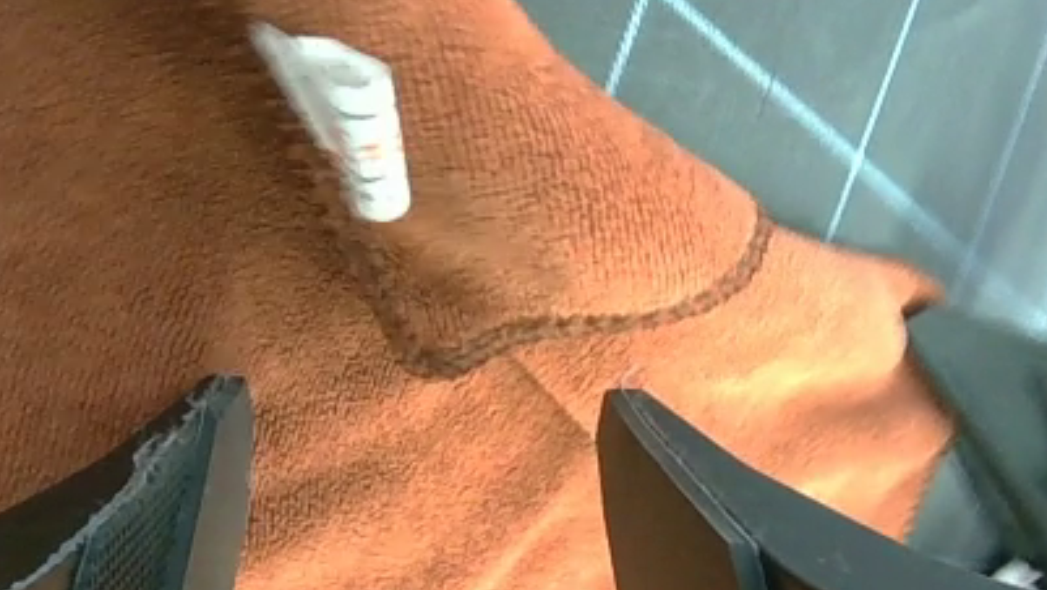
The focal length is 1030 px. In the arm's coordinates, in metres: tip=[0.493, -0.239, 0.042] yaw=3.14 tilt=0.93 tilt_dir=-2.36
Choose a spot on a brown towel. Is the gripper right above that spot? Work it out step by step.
Brown towel: pixel (87, 217)
Going straight down, the gripper lands at: (336, 379)
Offset right in the picture ≈ -0.038 m
Offset up in the picture ≈ 0.031 m
Picture right, in the arm's axes = (cos(yaw), sin(yaw)) = (cos(3.14), sin(3.14)) = (-1.000, 0.002)
Picture up, in the arm's axes = (-sin(yaw), cos(yaw)) = (-0.002, -1.000)
Move = offset right × picture right + offset up × picture up = -0.038 × (-1.000, 0.002) + 0.031 × (-0.002, -1.000) = (0.038, -0.031) m
New position = tip + move = (0.493, -0.239) + (0.038, -0.031) = (0.531, -0.270) m
Distance to move = √(0.038² + (-0.031)²) = 0.049 m
Lined up (within 0.02 m)? 0.049 ≥ 0.02, so no
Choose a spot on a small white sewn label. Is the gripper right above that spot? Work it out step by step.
Small white sewn label: pixel (343, 90)
Going straight down, the gripper lands at: (336, 379)
Offset right in the picture ≈ -0.020 m
Offset up in the picture ≈ 0.048 m
Picture right, in the arm's axes = (cos(yaw), sin(yaw)) = (cos(3.14), sin(3.14)) = (-1.000, 0.002)
Picture up, in the arm's axes = (-sin(yaw), cos(yaw)) = (-0.002, -1.000)
Move = offset right × picture right + offset up × picture up = -0.020 × (-1.000, 0.002) + 0.048 × (-0.002, -1.000) = (0.020, -0.048) m
New position = tip + move = (0.493, -0.239) + (0.020, -0.048) = (0.513, -0.287) m
Distance to move = √(0.020² + (-0.048)²) = 0.052 m
Lined up (within 0.02 m)? 0.052 ≥ 0.02, so no
